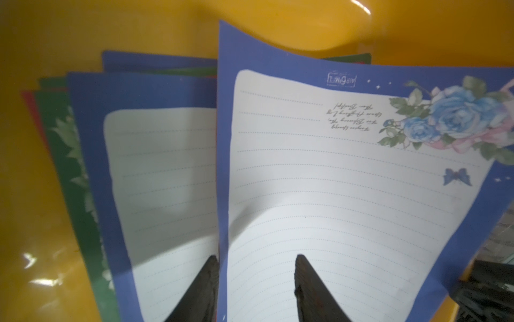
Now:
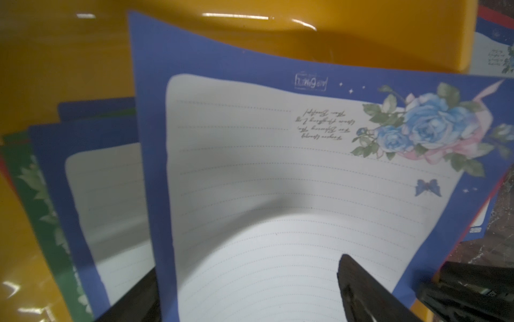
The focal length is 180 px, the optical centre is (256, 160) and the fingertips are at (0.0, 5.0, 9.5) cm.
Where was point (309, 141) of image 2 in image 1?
[338, 132]
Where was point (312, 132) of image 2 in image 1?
[341, 123]
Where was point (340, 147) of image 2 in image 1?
[367, 137]
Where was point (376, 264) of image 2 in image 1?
[403, 255]
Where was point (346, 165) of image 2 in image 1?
[373, 154]
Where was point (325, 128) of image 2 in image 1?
[353, 120]
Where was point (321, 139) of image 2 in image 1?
[349, 130]
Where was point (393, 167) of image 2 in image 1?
[420, 156]
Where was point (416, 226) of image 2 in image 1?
[446, 216]
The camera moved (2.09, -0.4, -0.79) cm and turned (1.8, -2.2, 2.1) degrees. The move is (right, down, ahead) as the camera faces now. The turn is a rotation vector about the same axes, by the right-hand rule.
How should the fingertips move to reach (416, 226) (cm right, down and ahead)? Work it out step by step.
Match in image 1: (446, 216)
Lens distortion: small
With the camera's turn undone = (446, 216) rotated by (-1.8, 2.2, -2.1) degrees = (465, 217)
Shift in x = 465 - 416 = 49 px
Pixels from centre = 465 - 256 = 209 px
Depth = (focal length * move right - pixels from centre * move ahead) / shift = (180 * 2.09 - 209 * (-0.79)) / 49 = (376.2 - (-165.11)) / 49 = 541.31 / 49 = 11.0 cm
Right of the camera: about 9.8 cm
Down from the camera: about 3.8 cm
From the fingertips = (right, down, depth) - fingertips = (9.8, 3.8, 11.0) - (0.0, 5.0, 9.5) = (9.8, -1.2, 1.5) cm
Is that point where the fingertips would close? no
